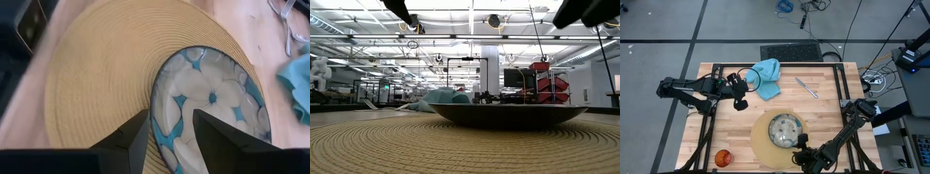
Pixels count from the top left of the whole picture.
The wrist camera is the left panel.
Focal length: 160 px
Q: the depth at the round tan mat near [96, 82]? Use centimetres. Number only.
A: 18.6
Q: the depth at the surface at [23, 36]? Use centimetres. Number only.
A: 13.6
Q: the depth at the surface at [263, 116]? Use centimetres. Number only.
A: 26.2
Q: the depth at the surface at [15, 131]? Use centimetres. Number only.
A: 14.3
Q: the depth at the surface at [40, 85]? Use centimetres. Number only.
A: 16.2
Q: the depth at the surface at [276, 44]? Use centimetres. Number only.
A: 41.6
